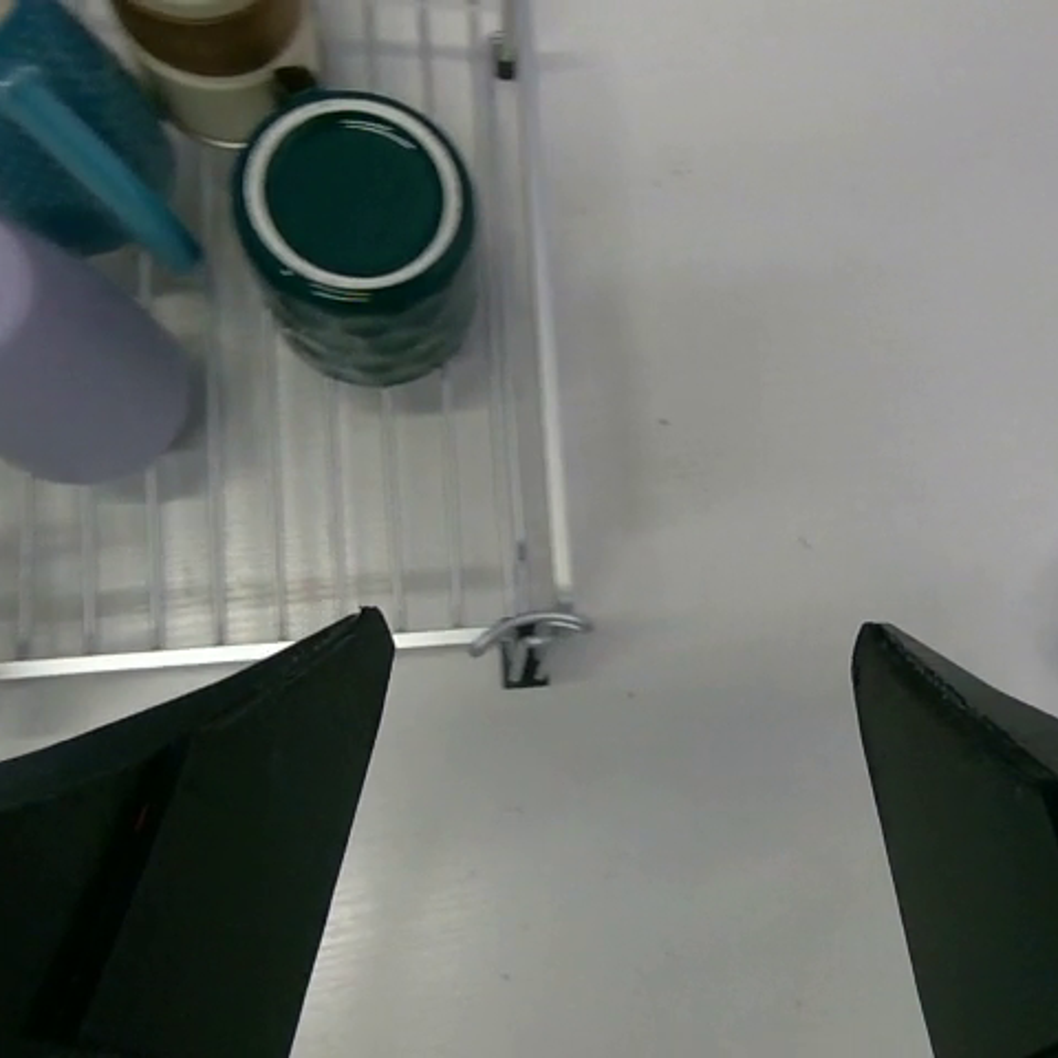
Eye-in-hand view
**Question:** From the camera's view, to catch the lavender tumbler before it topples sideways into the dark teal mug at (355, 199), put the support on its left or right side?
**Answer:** right

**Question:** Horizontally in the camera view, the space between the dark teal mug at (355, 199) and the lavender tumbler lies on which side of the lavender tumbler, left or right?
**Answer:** right

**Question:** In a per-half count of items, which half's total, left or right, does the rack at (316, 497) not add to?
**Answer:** right

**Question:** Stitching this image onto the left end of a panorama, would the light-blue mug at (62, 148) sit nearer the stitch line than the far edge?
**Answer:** no

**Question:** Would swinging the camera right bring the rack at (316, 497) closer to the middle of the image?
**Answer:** no

